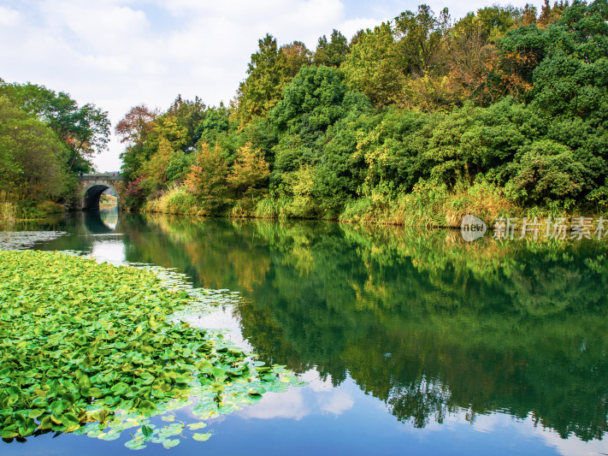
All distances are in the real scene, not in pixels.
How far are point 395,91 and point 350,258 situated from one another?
62.2 feet

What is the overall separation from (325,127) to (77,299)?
76.0 feet

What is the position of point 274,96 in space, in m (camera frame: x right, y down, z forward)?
(-2.14, -9.75, 33.84)

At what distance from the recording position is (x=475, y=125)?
17992mm

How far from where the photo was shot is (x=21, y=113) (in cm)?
2946

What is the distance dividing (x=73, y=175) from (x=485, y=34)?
41.3m

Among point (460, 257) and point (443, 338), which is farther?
point (460, 257)

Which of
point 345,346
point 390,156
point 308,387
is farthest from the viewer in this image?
point 390,156

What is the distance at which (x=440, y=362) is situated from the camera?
4599 mm

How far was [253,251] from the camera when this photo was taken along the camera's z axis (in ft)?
43.3

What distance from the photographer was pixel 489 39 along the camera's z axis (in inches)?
896

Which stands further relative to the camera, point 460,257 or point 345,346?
point 460,257

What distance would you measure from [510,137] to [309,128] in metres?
13.1

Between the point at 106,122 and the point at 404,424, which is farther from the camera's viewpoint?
the point at 106,122

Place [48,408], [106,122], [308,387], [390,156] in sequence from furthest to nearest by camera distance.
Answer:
1. [106,122]
2. [390,156]
3. [308,387]
4. [48,408]

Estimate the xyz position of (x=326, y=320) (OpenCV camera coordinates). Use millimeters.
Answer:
(308, 1272, 6294)

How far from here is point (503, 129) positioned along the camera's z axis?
17.3 meters

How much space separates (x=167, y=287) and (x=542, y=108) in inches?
667

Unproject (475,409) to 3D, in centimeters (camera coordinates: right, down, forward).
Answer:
(138, 145, 365)

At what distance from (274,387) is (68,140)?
2148 inches

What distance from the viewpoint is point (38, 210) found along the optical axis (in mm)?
29746

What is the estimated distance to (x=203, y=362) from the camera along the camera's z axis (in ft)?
14.0

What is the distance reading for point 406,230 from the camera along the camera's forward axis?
63.1 feet
